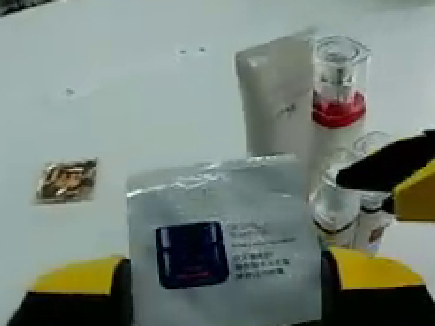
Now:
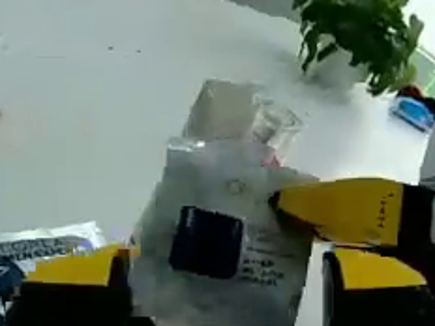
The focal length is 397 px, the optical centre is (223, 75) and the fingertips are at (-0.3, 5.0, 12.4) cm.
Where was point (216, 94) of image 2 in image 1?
[264, 60]
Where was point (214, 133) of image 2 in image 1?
[272, 103]
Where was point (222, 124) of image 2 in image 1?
[278, 89]
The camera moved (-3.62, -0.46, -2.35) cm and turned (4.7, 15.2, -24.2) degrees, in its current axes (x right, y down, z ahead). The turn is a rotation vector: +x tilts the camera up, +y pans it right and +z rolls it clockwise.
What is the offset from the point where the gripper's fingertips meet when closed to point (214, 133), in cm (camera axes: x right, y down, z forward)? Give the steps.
Match in image 1: (272, 103)
Lens distortion: small
Corrected for the turn = (272, 103) rotated by (-4.7, -15.2, 24.2) degrees = (146, 131)
Disparity in x = 146 - 214 = -68 px
Pixels from centre = 146 - 223 = -77 px
Depth = (focal length × move right - pixels from centre × move ahead) / disparity = (397 × (-3.62) - (-77) × (-2.35)) / (-68) = (-1437.14 - 180.95) / (-68) = -1618.09 / (-68) = 23.8 cm
Right of the camera = (x - centre x) × depth / focal length = (214 - 223) × 23.8 / 397 = -0.5 cm
Down from the camera = (y - centre y) × depth / focal length = (133 - 75) × 23.8 / 397 = 3.5 cm
From the fingertips = (right, down, depth) - fingertips = (-0.5, 3.5, 23.8) - (-0.3, 5.0, 12.4) = (-0.2, -1.5, 11.4) cm
Between the fingers? no
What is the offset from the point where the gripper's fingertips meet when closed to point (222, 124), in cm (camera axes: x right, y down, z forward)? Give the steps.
Match in image 1: (278, 89)
Lens distortion: small
Corrected for the turn = (278, 89) rotated by (-4.7, -15.2, 24.2) degrees = (158, 120)
Disparity in x = 158 - 222 = -64 px
Pixels from centre = 158 - 223 = -65 px
Depth = (focal length × move right - pixels from centre × move ahead) / disparity = (397 × (-3.62) - (-65) × (-2.35)) / (-64) = (-1437.14 - 152.75) / (-64) = -1589.89 / (-64) = 24.8 cm
Right of the camera = (x - centre x) × depth / focal length = (222 - 223) × 24.8 / 397 = -0.1 cm
Down from the camera = (y - centre y) × depth / focal length = (124 - 75) × 24.8 / 397 = 3.1 cm
From the fingertips = (right, down, depth) - fingertips = (-0.1, 3.1, 24.8) - (-0.3, 5.0, 12.4) = (0.2, -1.9, 12.4) cm
Between the fingers? no
